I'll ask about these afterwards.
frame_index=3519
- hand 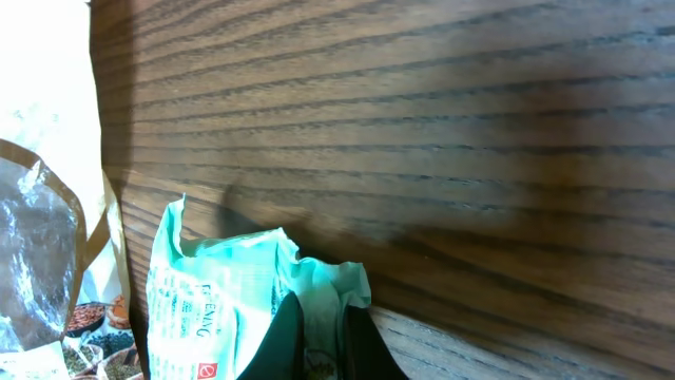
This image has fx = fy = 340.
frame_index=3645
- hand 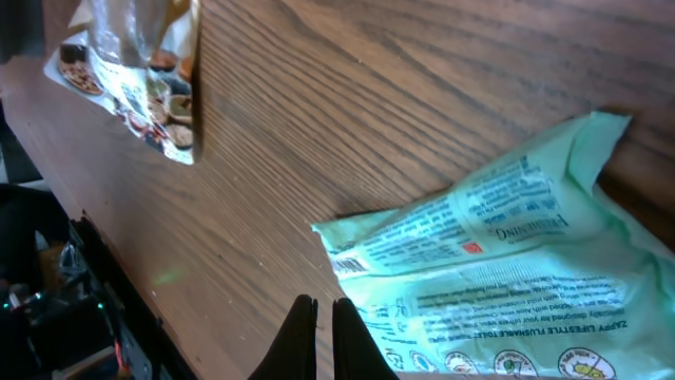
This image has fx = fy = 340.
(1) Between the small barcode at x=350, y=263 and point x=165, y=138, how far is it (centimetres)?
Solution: 17.0 cm.
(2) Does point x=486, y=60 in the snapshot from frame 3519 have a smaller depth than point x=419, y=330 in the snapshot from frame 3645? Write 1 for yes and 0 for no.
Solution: 1
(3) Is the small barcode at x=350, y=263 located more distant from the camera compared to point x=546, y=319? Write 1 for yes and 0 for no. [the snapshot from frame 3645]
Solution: 1
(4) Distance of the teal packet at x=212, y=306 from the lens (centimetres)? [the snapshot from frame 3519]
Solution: 10.1 cm.
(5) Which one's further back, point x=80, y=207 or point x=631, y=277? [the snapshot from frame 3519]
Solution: Point x=80, y=207.
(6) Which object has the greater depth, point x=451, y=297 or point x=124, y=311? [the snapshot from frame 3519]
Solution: Point x=124, y=311.
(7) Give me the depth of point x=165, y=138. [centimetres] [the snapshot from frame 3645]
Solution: 23.8 cm.
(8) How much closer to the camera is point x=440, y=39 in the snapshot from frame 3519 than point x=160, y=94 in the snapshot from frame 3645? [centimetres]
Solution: 13.4 cm.
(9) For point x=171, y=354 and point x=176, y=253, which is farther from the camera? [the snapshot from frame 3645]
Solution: Point x=171, y=354.
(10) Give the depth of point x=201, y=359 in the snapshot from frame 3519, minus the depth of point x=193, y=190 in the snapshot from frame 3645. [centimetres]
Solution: -16.3 cm.
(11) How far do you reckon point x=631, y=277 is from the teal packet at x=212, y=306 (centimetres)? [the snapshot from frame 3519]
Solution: 10.5 cm.
